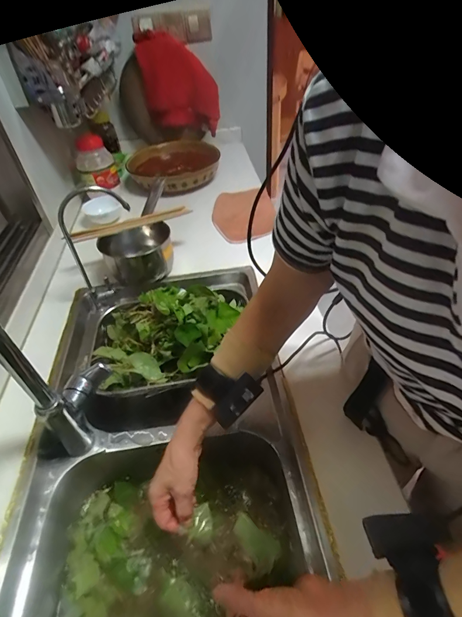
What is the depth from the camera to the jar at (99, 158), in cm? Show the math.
Opposite edges: (85, 132), (110, 189)
Real size across the line of sight ≈ 18.6 cm
Size in the image = √((110 − 85)² + (189 − 132)²) = 62 px
Focal length ≈ 340 px
Distance from the camera = focal length × real size ÷ size in the image = 340 × 18.6 ÷ 62 = 102.0 cm
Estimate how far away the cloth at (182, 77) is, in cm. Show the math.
Opposite edges: (140, 34), (214, 136)
Real size across the line of sight ≈ 43.1 cm
Size in the image = √((214 − 140)² + (136 − 34)²) = 126 px
Distance from the camera = focal length × real size ÷ size in the image = 340 × 43.1 ÷ 126 = 116.3 cm
